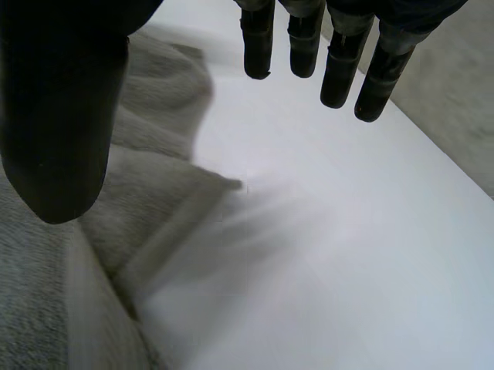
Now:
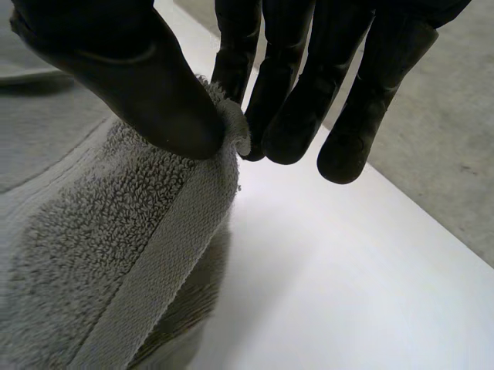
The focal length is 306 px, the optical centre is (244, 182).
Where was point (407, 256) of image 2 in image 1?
out of view
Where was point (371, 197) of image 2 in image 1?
[480, 219]
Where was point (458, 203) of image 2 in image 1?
out of view
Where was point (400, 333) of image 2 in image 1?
out of view
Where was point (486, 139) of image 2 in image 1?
out of view
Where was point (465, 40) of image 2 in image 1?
out of view
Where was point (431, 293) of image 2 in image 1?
out of view
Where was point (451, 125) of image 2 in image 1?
out of view
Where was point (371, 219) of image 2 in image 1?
[482, 242]
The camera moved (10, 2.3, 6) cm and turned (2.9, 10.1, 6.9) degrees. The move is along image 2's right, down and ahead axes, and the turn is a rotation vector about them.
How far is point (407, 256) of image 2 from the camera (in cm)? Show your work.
Match in image 1: out of view, so can't triangulate
Depth ≈ 44.1 cm
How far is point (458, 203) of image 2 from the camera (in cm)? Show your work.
Match in image 1: out of view, so can't triangulate
Depth ≈ 57.2 cm
